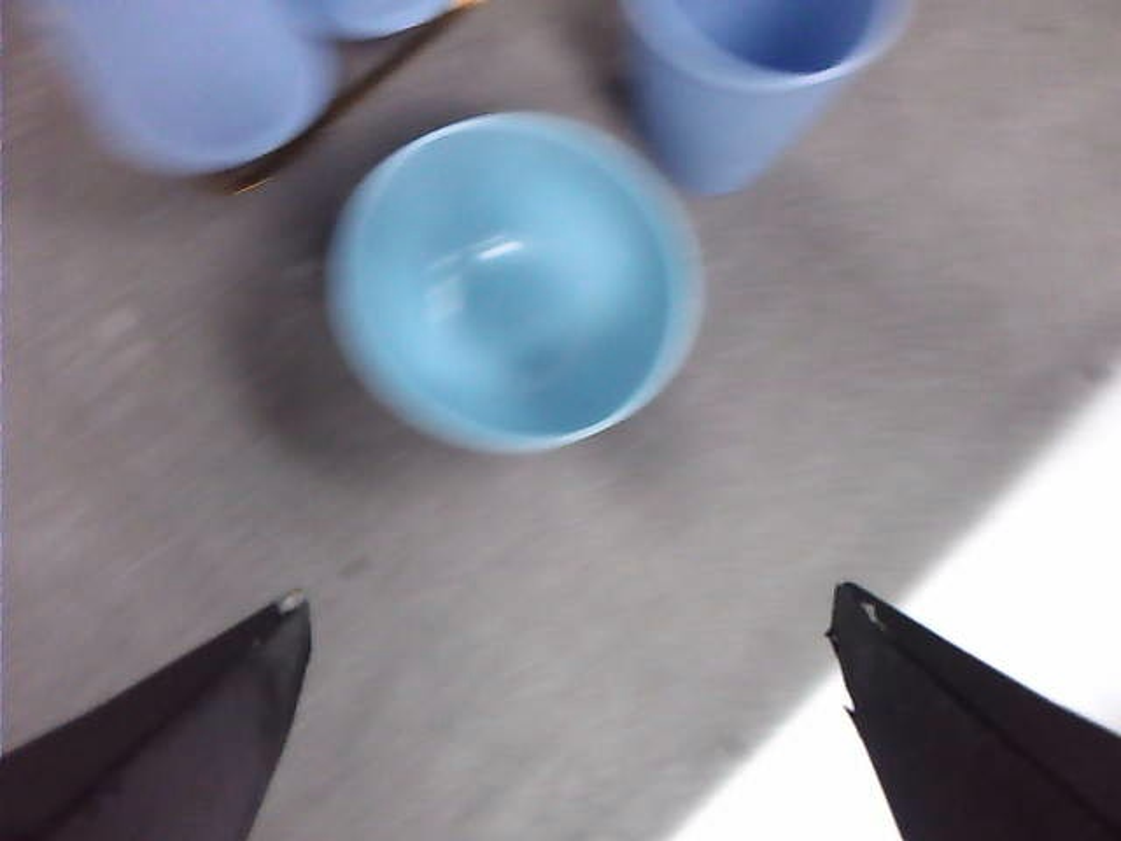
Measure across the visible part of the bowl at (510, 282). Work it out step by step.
Real size ≈ 11.8 cm
Edge pixels: (447, 127), (581, 439)
Size in pixels = √((581 - 447)² + (439 - 127)²) = 340 px
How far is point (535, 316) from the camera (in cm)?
31.8
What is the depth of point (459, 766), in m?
0.300
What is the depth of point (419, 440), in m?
0.320
